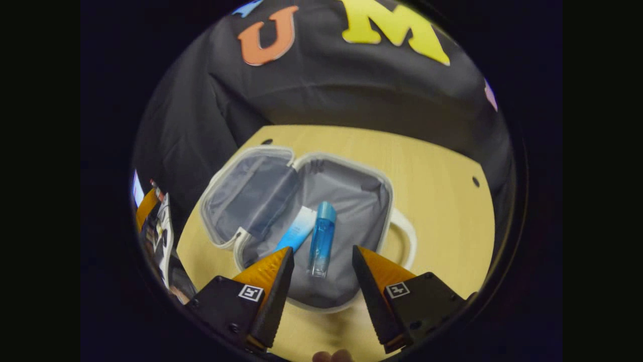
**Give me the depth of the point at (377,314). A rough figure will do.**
Estimated at 3 inches.

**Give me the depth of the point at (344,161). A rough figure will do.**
Estimated at 12 inches.

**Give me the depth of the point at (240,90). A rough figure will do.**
Estimated at 18 inches.

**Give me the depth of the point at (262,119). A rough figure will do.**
Estimated at 24 inches.

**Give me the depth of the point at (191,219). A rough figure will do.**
Estimated at 15 inches.

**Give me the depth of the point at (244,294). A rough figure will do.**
Estimated at 3 inches.

